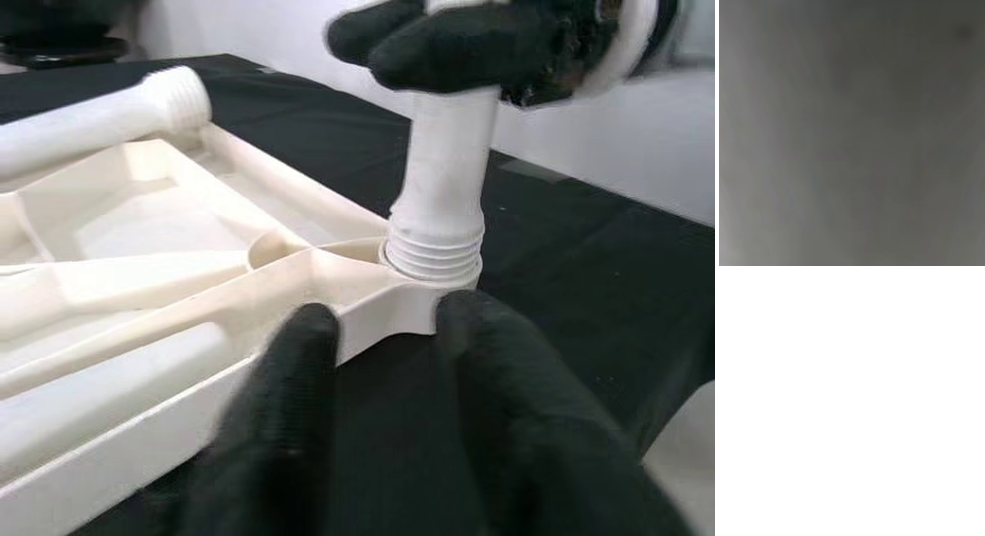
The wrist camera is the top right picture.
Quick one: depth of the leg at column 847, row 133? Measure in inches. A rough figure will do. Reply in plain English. 2 inches from the camera.
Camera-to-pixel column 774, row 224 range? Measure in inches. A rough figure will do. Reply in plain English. Looks like 2 inches.
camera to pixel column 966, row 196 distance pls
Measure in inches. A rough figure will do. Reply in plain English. That's 2 inches.
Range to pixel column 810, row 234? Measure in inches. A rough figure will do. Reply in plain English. Its depth is about 2 inches.
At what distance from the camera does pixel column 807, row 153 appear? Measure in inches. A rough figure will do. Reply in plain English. Approximately 2 inches.
